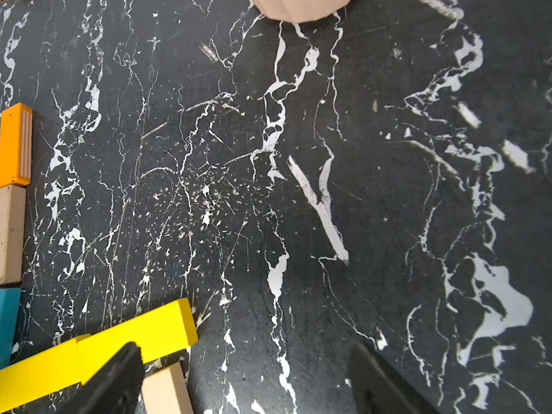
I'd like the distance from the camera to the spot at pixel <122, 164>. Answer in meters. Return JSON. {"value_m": 0.223}
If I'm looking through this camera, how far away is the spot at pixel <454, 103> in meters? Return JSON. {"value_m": 0.189}
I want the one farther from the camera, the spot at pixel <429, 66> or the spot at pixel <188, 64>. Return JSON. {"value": "spot at pixel <188, 64>"}
